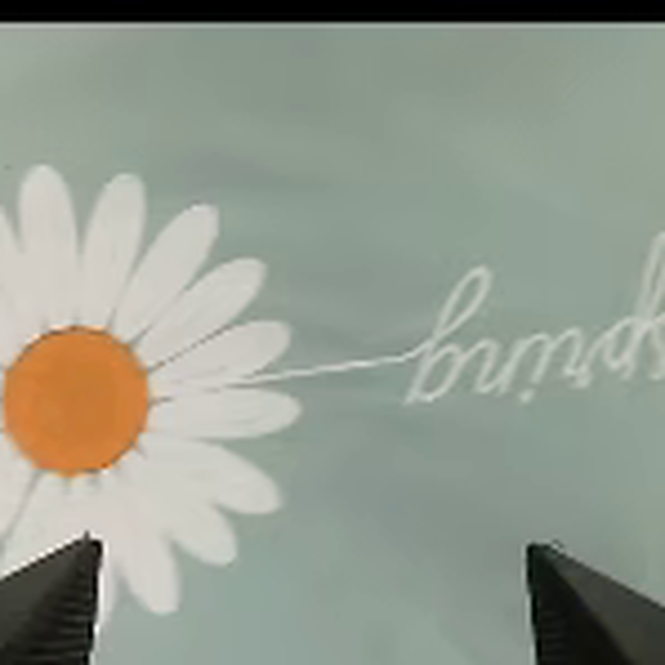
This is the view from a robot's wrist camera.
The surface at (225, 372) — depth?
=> 30cm
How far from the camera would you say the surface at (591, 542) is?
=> 34cm
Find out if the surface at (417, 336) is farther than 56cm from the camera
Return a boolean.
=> false
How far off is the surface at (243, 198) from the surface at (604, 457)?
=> 14cm
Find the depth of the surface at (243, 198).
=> 30cm
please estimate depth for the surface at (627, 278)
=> 34cm
